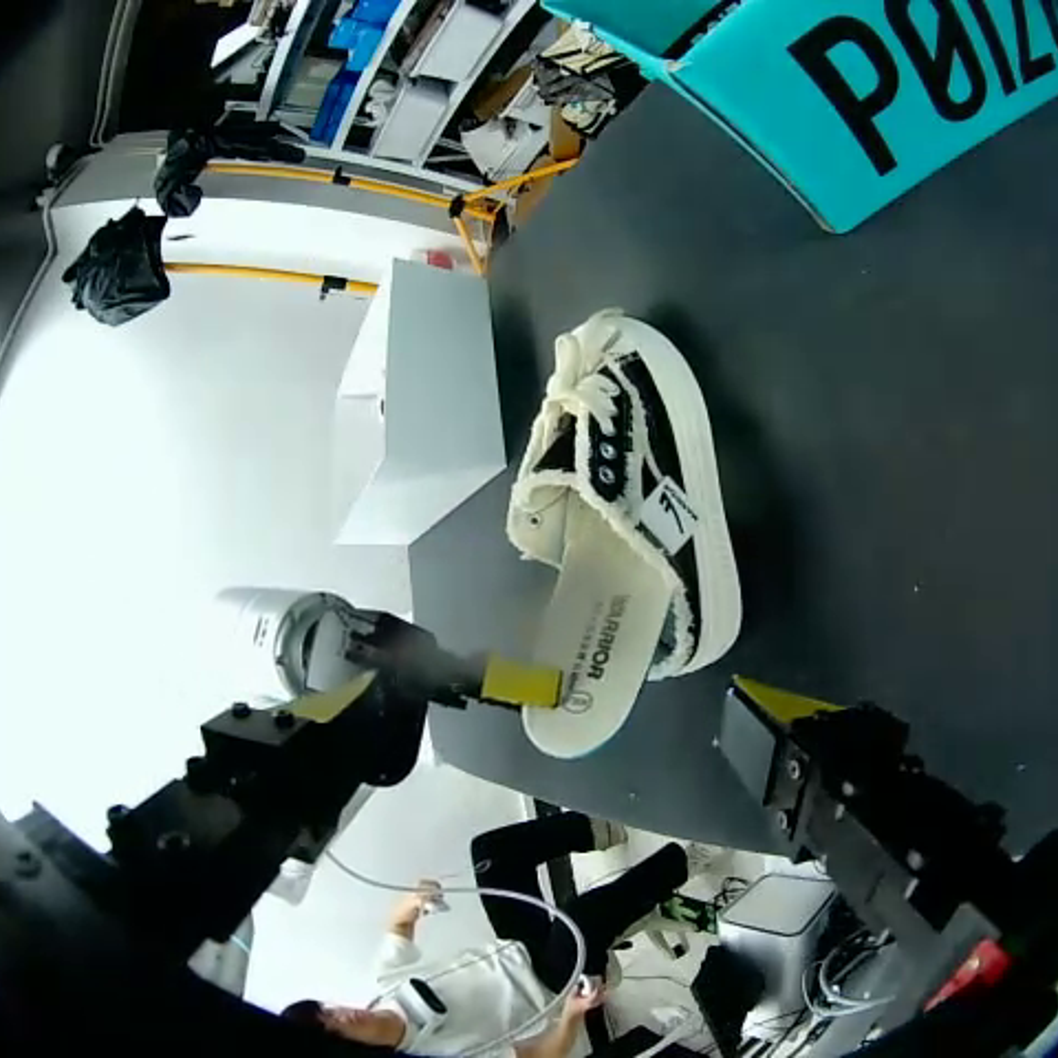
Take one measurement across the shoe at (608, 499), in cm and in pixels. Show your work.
Real span ≈ 13.5 cm
Edges: (507, 518), (717, 479)
Span in pixels = √((717 − 507)² + (518 − 479)²) = 214 px
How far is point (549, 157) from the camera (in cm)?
174.6
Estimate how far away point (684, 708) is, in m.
0.303
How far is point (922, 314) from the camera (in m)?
0.167
